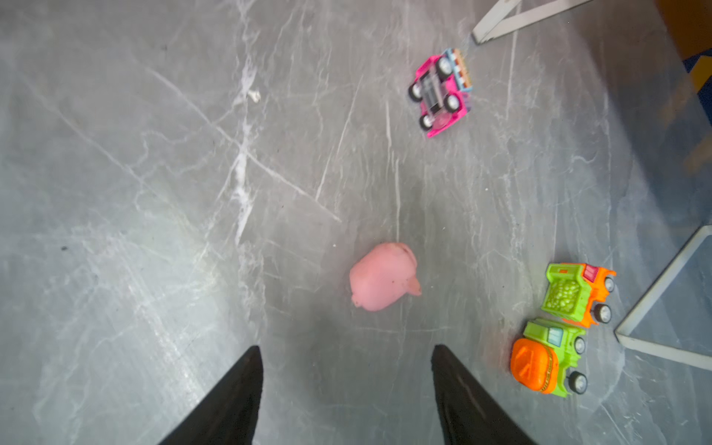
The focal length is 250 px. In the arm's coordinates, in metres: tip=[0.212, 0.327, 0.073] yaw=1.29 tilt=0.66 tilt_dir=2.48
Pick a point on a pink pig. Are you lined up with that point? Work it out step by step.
Pink pig: at (382, 275)
Going straight down, the gripper lands at: (316, 317)
Gap right in the image ≈ 0.034 m
Gap up in the image ≈ 0.024 m
Image right, in the arm's axes = (cos(yaw), sin(yaw)) = (cos(1.29), sin(1.29)) = (0.277, 0.961)
Image up, in the arm's axes = (-sin(yaw), cos(yaw)) = (-0.961, 0.277)
Move = gap right * image right + gap up * image up = 0.034 * (0.277, 0.961) + 0.024 * (-0.961, 0.277) = (-0.014, 0.039) m
New position = tip + move = (0.212, 0.327) + (-0.014, 0.039) = (0.198, 0.366) m
Length of the move = sqrt((-0.014)^2 + 0.039^2) = 0.041 m
Lined up (within 0.02 m)? 0.041 >= 0.02, so no
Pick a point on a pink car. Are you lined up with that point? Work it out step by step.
Pink car: at (441, 88)
Going straight down, the gripper lands at: (316, 317)
Gap right in the image ≈ 0.079 m
Gap up in the image ≈ 0.139 m
Image right, in the arm's axes = (cos(yaw), sin(yaw)) = (cos(1.29), sin(1.29)) = (0.277, 0.961)
Image up, in the arm's axes = (-sin(yaw), cos(yaw)) = (-0.961, 0.277)
Move = gap right * image right + gap up * image up = 0.079 * (0.277, 0.961) + 0.139 * (-0.961, 0.277) = (-0.112, 0.114) m
New position = tip + move = (0.212, 0.327) + (-0.112, 0.114) = (0.100, 0.441) m
Length of the move = sqrt((-0.112)^2 + 0.114^2) = 0.160 m
Lined up (within 0.02 m)? 0.160 >= 0.02, so no
